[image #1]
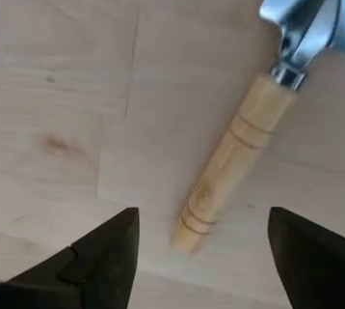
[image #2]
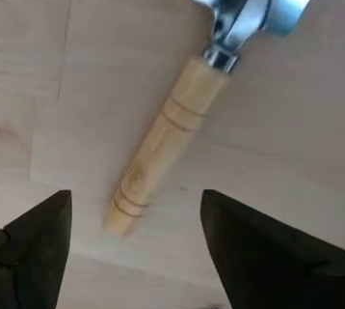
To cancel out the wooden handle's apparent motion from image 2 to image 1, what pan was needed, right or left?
right

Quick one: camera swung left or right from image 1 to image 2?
right

